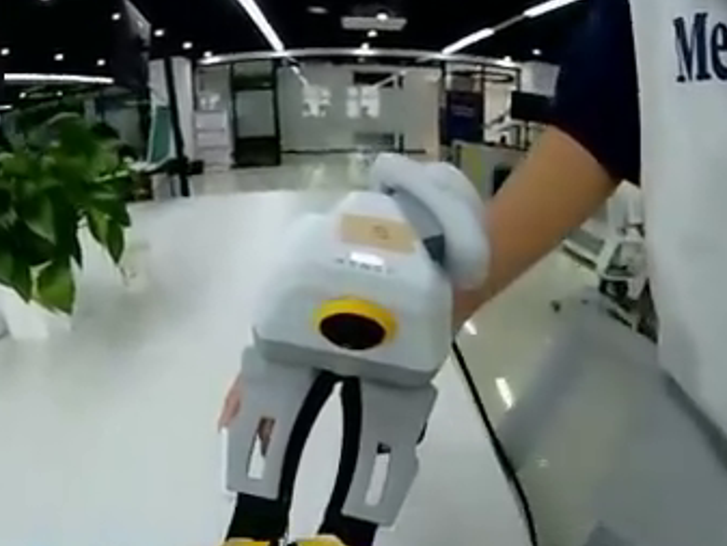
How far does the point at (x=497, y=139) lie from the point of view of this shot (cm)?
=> 593.2 cm
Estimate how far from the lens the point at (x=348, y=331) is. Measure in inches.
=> 6.2 in
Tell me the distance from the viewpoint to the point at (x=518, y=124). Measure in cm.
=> 487.4 cm
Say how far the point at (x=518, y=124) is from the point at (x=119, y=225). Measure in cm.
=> 507.2 cm
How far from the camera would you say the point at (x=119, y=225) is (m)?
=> 0.610 m
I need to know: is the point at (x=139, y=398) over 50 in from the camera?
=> nope
